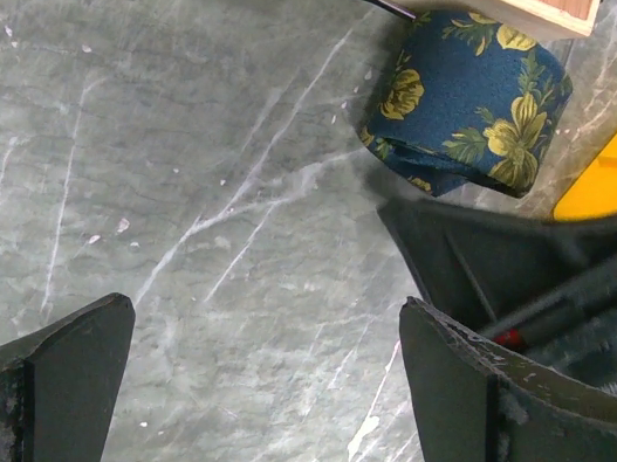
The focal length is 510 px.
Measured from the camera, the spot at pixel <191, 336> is 0.246 m away.
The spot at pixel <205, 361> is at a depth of 0.254 m.
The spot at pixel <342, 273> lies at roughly 0.288 m from the camera.
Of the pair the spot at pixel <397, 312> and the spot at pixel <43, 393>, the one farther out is the spot at pixel <397, 312>.
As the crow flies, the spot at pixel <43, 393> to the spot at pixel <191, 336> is 0.156 m.
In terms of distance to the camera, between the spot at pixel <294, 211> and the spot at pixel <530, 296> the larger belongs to the spot at pixel <294, 211>.
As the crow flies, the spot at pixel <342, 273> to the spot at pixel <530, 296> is 0.105 m.
